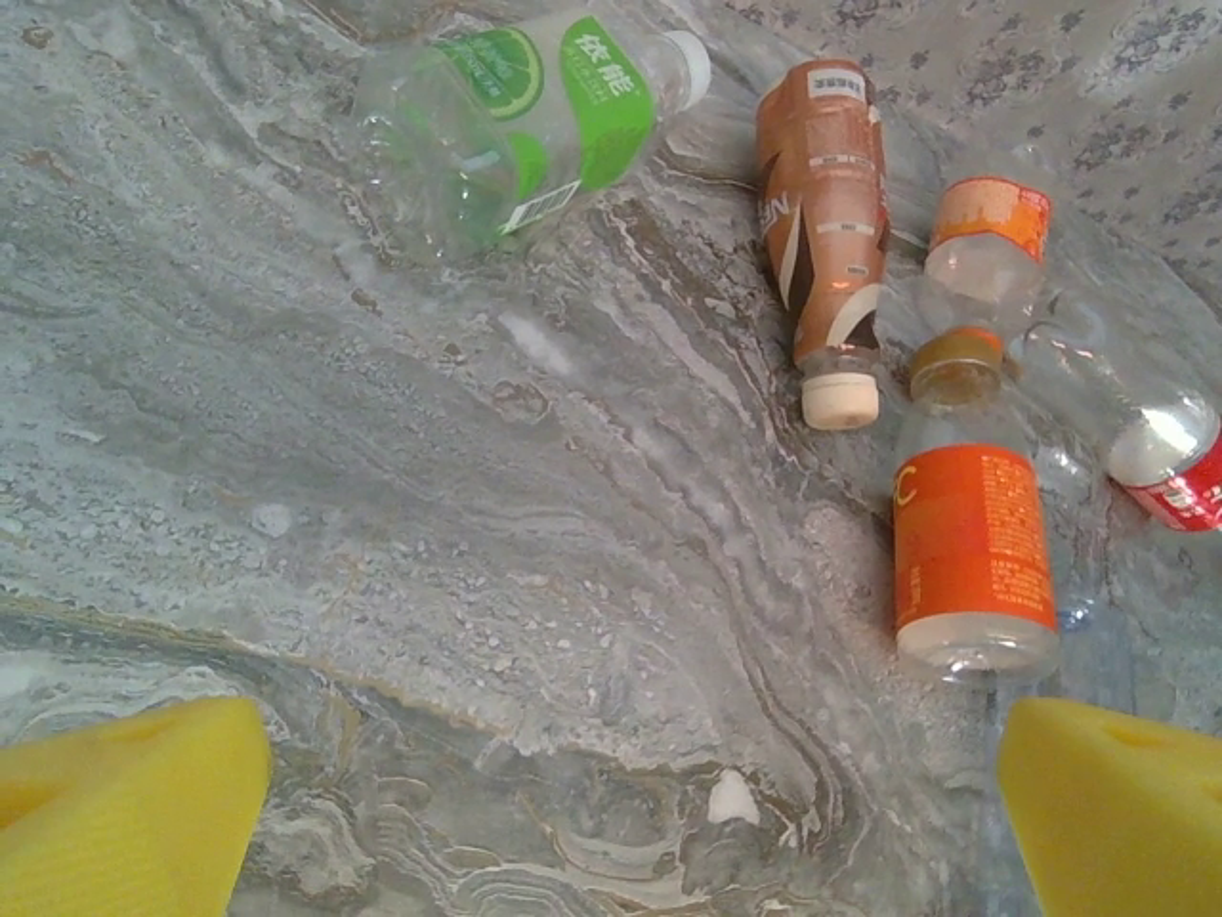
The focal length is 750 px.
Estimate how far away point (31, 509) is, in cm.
19.3
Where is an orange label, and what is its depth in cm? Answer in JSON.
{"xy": [969, 524], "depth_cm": 29.1}
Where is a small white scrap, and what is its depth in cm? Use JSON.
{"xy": [732, 801], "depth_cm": 26.1}
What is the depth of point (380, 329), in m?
0.257
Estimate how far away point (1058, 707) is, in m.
0.083
